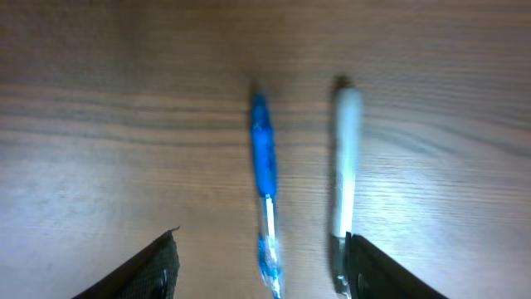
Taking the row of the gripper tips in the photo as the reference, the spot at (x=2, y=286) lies below it.
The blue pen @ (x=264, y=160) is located 6 cm from the end effector's fingertips.
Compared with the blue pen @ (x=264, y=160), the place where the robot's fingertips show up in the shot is lower.
